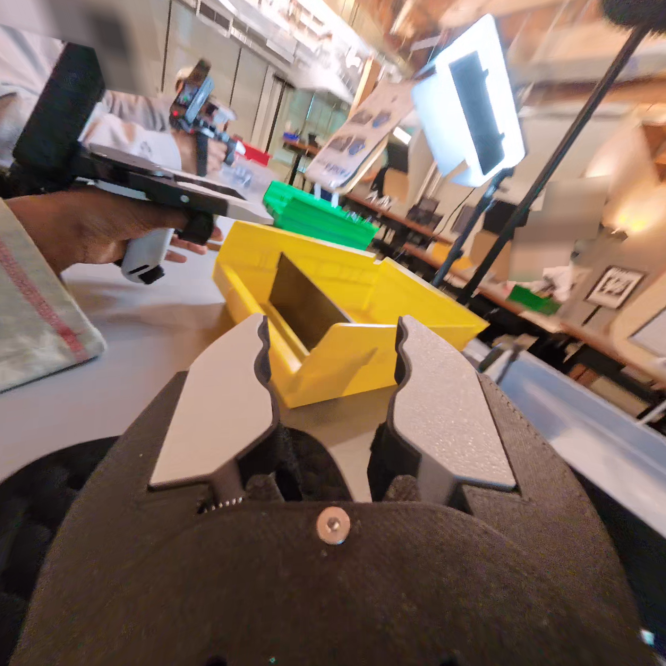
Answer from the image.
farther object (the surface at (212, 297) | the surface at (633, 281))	the surface at (633, 281)
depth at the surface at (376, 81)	462.8 centimeters
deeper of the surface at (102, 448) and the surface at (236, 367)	the surface at (102, 448)
